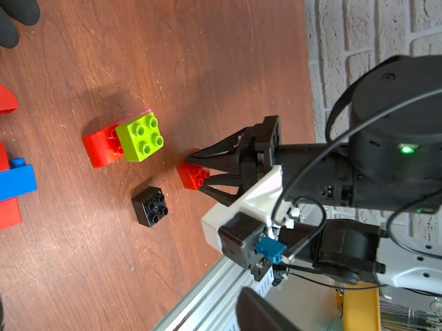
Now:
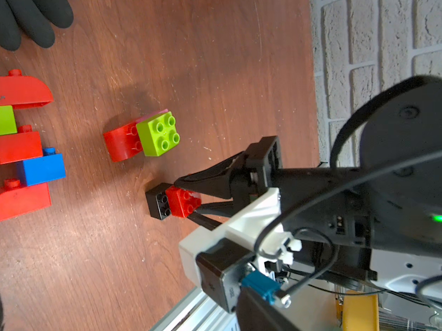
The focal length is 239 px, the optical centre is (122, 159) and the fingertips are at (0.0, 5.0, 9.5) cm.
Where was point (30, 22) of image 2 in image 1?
out of view
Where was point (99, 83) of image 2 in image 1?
[75, 84]
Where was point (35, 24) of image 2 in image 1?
out of view
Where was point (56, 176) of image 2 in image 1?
[27, 189]
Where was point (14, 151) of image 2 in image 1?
out of view
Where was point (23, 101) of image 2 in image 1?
out of view
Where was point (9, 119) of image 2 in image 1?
out of view
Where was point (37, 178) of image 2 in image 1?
[3, 194]
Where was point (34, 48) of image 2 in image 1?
out of view
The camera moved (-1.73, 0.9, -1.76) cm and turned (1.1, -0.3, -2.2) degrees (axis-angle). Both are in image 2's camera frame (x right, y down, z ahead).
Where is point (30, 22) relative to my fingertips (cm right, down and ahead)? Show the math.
In image 1: out of view, so can't triangulate
Estimated depth ≈ 18.9 cm
Right of the camera ≈ -7.3 cm
Down from the camera ≈ -10.2 cm
From the fingertips = (right, down, depth) - fingertips = (-7.3, -10.2, 18.9) - (0.0, 5.0, 9.5) = (-7.3, -15.2, 9.4) cm
Would the fingertips close on that exact spot? no
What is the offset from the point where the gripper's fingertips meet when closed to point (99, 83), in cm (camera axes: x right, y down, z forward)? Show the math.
In image 1: (75, 84)
Lens distortion: small
Without the rotation = (75, 84) rotated by (-1.1, 0.3, 2.2) degrees = (79, 87)
Disparity in x = 79 - 99 = -20 px
Pixels from centre = 79 - 122 = -43 px
Depth = (focal length * move right - pixels from centre * move ahead) / disparity = (239 * (-1.73) - (-43) * (-1.76)) / (-20) = (-413.47 - 75.68) / (-20) = -489.15 / (-20) = 24.5 cm
Right of the camera ≈ -2.3 cm
Down from the camera ≈ -7.3 cm
From the fingertips = (right, down, depth) - fingertips = (-2.3, -7.3, 24.5) - (0.0, 5.0, 9.5) = (-2.3, -12.3, 15.0) cm
Would the fingertips close on that exact spot? no
